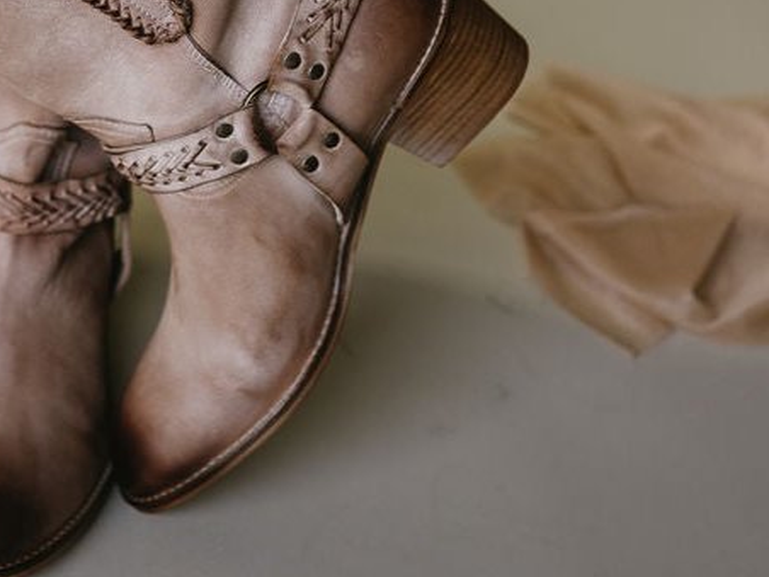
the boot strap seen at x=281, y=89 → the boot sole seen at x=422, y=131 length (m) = 0.08
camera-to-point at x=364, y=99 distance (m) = 1.19
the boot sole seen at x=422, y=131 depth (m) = 1.23
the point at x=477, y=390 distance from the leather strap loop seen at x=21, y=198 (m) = 0.25
